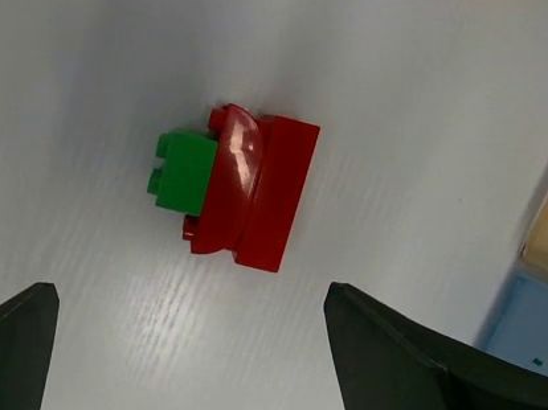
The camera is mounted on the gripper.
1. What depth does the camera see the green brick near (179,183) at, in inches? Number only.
8.3
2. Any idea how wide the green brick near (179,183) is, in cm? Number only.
2.0
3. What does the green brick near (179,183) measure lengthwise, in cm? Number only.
3.2
